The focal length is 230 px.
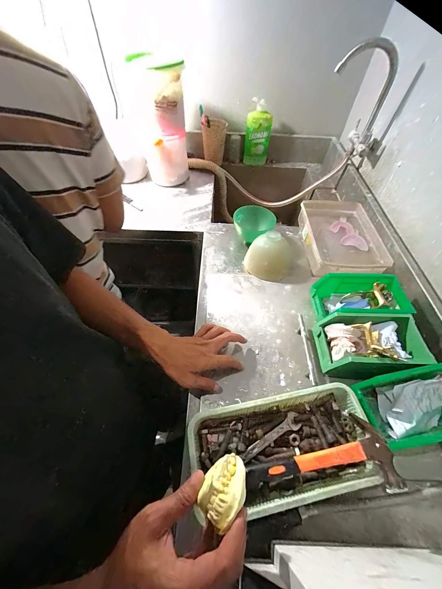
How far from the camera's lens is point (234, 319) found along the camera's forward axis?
530 millimetres

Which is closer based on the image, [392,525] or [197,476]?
[197,476]

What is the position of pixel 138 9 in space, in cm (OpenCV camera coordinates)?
(-24.0, -83.1, 67.4)

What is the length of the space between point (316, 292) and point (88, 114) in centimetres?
55.8

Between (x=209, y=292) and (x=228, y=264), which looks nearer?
(x=209, y=292)

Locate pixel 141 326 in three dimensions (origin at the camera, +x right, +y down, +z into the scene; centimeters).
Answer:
(-13.6, 5.4, 39.3)

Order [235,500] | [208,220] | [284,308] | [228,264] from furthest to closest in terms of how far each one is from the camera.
1. [208,220]
2. [228,264]
3. [284,308]
4. [235,500]

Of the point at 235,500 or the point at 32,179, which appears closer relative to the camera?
the point at 235,500

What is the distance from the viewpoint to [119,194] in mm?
535

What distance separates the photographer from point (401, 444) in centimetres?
34.1

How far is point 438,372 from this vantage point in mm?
384

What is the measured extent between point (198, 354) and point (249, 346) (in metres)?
0.131

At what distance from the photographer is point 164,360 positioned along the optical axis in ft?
1.284

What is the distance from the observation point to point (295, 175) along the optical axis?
41.15 inches

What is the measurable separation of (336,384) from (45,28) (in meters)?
1.251

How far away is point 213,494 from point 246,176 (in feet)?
4.421

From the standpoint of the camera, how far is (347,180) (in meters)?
0.783

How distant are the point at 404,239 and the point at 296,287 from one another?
0.937 ft

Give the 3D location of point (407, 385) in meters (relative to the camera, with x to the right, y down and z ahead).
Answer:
(0.315, 0.153, 0.390)

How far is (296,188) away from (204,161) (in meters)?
0.475

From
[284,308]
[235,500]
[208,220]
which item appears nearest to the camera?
[235,500]

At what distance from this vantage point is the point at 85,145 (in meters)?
0.401

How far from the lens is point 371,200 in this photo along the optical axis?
2.194 feet
